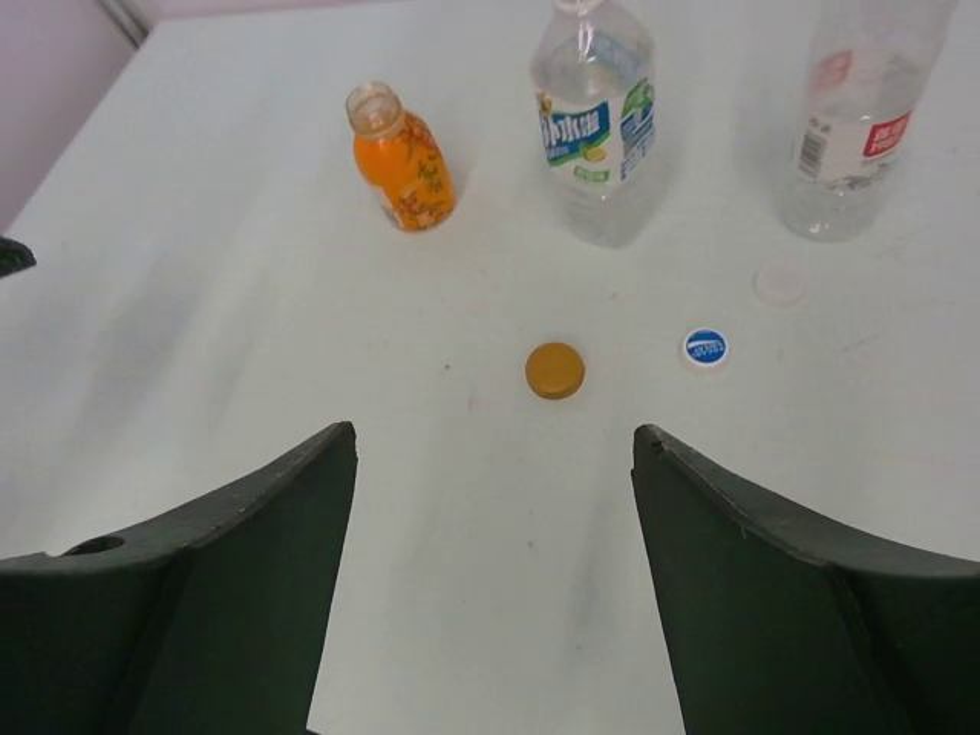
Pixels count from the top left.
> Would the small whitish cap at pixel [781, 282] take up less room on the table than the squat orange bottle at pixel [395, 152]?
yes
> In a largest-first ranking, would it be wrong to place the squat orange bottle at pixel [395, 152] ahead of the small whitish cap at pixel [781, 282]?
no
> To bring the small whitish cap at pixel [781, 282] toward the squat orange bottle at pixel [395, 152], should the gripper drag it rightward in the image?
no
> If the box drawn around the squat orange bottle at pixel [395, 152] is expanded until it covers the small whitish cap at pixel [781, 282] too, which vertical edge of the box stays where it was, the left or right one?
left
